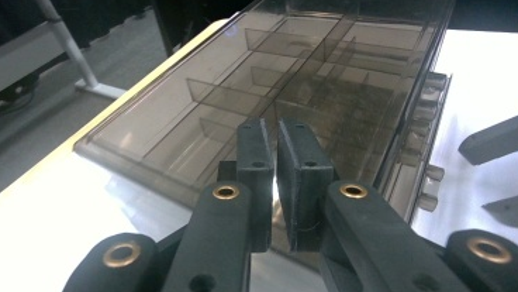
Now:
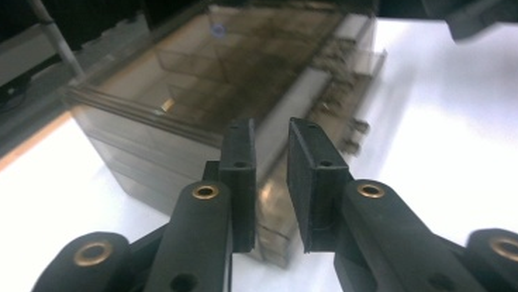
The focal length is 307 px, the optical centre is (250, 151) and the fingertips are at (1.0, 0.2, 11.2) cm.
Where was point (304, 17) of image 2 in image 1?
[357, 34]
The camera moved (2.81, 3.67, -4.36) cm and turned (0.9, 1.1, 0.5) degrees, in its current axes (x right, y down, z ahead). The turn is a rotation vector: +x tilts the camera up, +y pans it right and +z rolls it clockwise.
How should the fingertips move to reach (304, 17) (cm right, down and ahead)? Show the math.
Same point in image 1: (357, 34)
Lens distortion: small
Corrected for the turn = (357, 34) rotated by (-0.9, -1.1, -0.5) degrees = (349, 39)
Shift in x = 349 - 304 = 45 px
Pixels from centre = 349 - 250 = 99 px
Depth = (focal length * move right - pixels from centre * move ahead) / shift = (307 * 2.81 - 99 * (-4.36)) / 45 = (862.67 - (-431.64)) / 45 = 1294.31 / 45 = 28.8 cm
Right of the camera = (x - centre x) * depth / focal length = (304 - 250) * 28.8 / 307 = 5.1 cm
Down from the camera = (y - centre y) * depth / focal length = (17 - 151) * 28.8 / 307 = -12.6 cm
From the fingertips = (right, down, depth) - fingertips = (5.1, -12.6, 28.8) - (1.0, 0.2, 11.2) = (4.1, -12.8, 17.6) cm
Between the fingers? no
